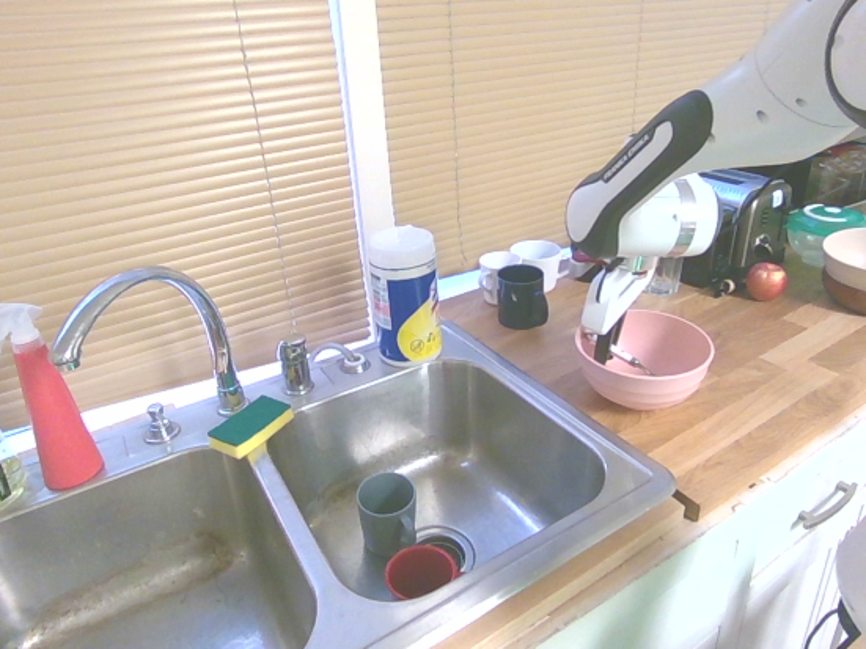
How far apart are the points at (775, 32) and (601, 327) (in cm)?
42.5
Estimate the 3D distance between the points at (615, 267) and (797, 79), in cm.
37.3
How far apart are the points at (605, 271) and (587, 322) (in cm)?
7.7
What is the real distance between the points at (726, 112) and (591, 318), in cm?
35.2
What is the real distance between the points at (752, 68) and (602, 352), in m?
0.502
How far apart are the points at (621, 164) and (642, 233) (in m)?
0.096
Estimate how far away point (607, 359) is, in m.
0.930
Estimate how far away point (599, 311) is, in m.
0.816
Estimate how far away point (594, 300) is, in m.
0.816
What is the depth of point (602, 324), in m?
0.818
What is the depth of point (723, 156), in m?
0.557
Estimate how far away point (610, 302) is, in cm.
80.7
